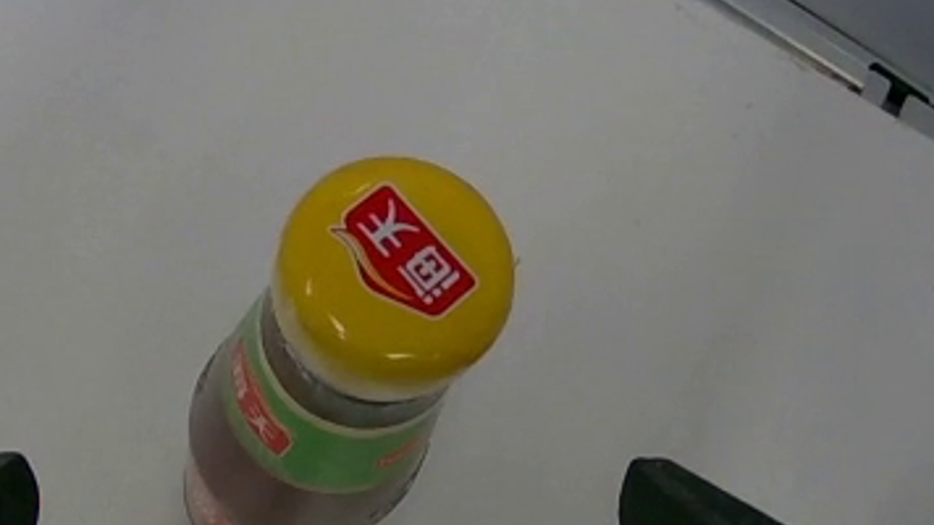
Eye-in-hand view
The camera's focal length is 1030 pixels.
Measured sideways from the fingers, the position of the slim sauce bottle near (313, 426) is 0.1 inches left.
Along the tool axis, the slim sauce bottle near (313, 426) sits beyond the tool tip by 0.5 inches.
